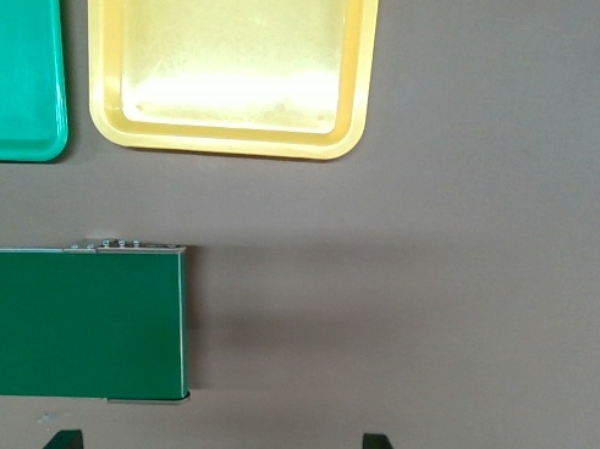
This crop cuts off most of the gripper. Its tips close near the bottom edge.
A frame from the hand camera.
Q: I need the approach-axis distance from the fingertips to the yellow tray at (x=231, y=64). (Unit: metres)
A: 0.332 m.
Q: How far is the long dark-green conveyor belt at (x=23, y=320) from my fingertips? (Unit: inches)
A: 14.5 in.
